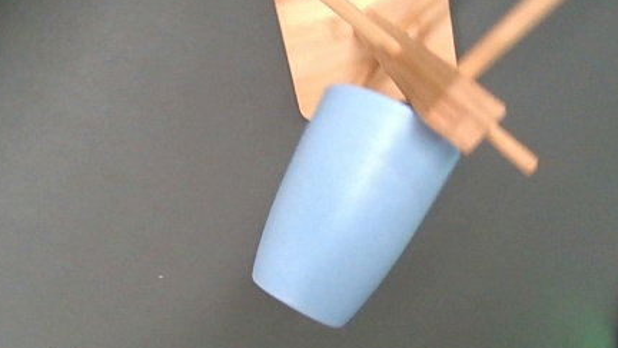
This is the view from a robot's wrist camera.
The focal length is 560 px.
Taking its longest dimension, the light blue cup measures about 4.2 in.
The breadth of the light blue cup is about 2.7 in.
